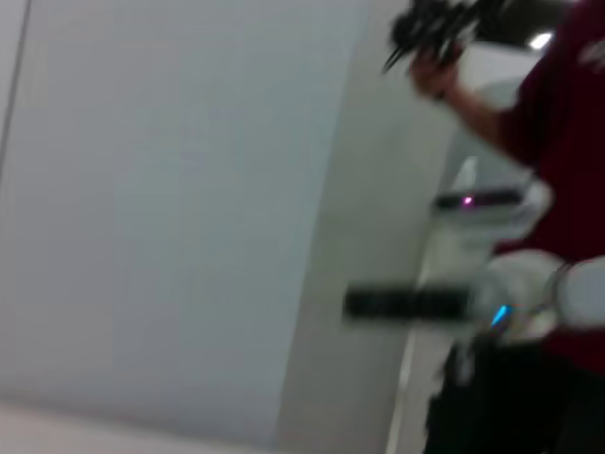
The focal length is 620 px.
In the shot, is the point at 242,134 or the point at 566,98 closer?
the point at 242,134

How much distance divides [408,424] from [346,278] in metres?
0.45

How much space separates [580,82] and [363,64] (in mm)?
837

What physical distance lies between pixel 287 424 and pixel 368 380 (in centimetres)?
26.4

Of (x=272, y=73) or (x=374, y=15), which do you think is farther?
(x=374, y=15)

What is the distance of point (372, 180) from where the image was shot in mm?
1758

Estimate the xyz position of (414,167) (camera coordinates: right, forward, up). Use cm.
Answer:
(31.7, 176.2, 16.7)

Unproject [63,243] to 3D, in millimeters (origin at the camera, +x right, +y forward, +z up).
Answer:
(-293, 771, -21)

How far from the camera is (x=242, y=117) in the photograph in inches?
30.76

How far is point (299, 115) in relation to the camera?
0.79m

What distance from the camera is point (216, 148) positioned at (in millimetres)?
783

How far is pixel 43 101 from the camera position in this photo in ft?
2.46

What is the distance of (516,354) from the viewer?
1.04m

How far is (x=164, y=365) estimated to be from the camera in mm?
803

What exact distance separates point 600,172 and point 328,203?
0.91m

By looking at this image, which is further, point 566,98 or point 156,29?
point 566,98

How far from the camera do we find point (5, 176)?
0.75 meters
